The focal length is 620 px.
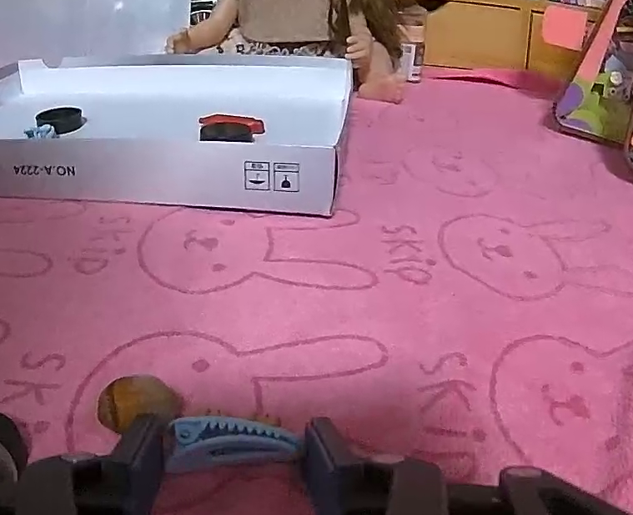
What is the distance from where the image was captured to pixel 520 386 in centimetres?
20.3

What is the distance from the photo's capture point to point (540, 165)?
1.305 feet

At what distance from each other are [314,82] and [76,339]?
1.101 ft

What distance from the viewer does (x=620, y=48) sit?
41.8 cm

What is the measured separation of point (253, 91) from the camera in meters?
0.489

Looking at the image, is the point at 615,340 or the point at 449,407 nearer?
the point at 449,407

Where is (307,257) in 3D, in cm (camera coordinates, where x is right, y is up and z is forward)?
(-0.4, 0.0, 27.2)

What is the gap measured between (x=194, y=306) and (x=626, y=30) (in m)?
0.384

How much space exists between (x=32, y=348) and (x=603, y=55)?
17.04 inches

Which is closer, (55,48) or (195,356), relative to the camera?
(195,356)

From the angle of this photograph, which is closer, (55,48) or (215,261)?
(215,261)

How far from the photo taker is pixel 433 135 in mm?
433

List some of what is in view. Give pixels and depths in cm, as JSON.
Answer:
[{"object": "blue toothed hair clip", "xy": [230, 441], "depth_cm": 15.0}, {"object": "stand", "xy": [611, 63], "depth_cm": 42.8}]

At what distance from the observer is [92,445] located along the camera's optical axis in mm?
168

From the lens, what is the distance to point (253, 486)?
16.0 cm

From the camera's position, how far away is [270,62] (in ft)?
1.597

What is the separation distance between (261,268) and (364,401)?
3.45 inches

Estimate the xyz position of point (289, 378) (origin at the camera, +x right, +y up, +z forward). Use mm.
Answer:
(-8, -40, 202)
